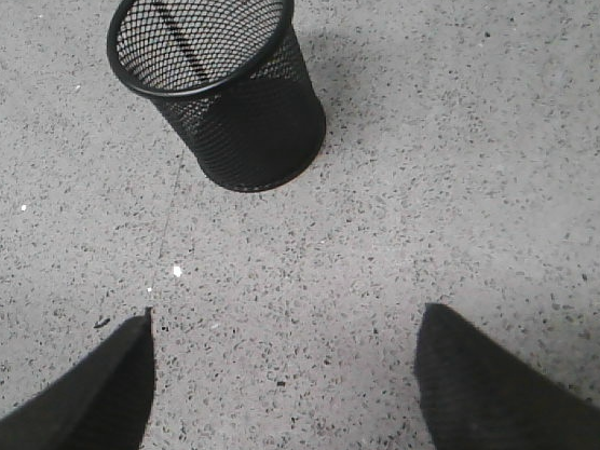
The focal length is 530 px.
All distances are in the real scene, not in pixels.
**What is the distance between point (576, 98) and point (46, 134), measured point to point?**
approx. 32.7 centimetres

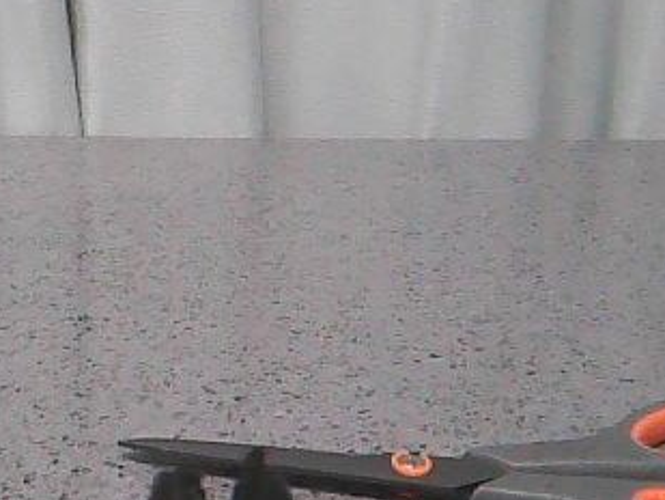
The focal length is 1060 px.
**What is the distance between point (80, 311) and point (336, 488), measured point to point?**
approx. 14.0 centimetres

